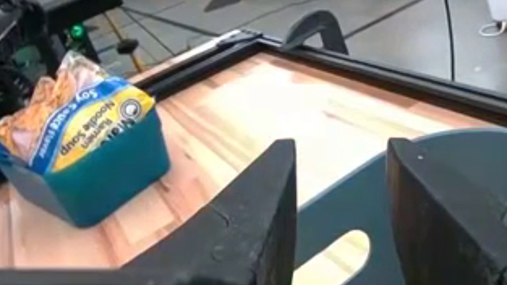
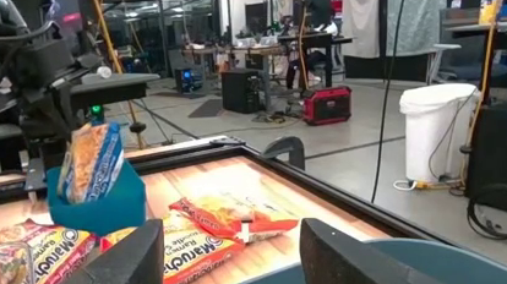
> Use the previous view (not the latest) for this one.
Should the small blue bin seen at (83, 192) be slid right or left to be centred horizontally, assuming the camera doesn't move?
Right.
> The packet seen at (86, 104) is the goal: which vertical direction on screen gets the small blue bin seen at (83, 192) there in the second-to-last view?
Up.
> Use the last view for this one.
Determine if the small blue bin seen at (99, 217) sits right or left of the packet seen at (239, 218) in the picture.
Left.
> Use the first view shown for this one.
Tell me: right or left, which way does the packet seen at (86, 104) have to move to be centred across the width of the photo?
Right.
